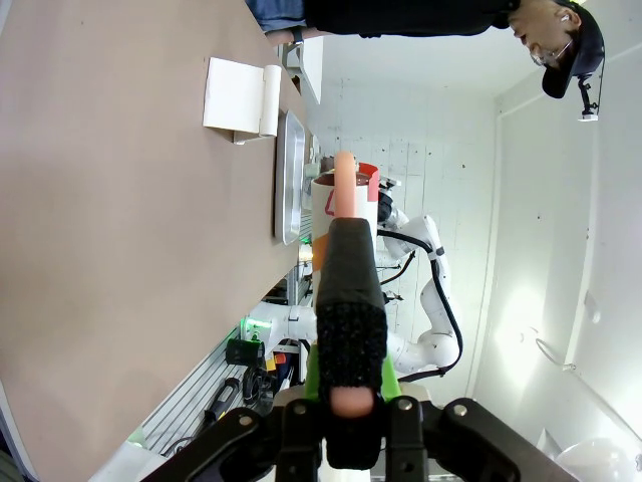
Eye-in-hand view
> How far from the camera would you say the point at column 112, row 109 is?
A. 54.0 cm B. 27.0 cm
B. 27.0 cm
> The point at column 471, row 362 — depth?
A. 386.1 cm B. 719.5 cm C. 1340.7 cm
A. 386.1 cm
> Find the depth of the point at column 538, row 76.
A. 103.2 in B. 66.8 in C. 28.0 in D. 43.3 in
A. 103.2 in
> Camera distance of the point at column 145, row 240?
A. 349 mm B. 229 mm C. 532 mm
A. 349 mm
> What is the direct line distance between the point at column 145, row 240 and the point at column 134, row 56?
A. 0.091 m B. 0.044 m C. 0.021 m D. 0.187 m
D. 0.187 m
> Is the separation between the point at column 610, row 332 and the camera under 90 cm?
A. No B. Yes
A. No
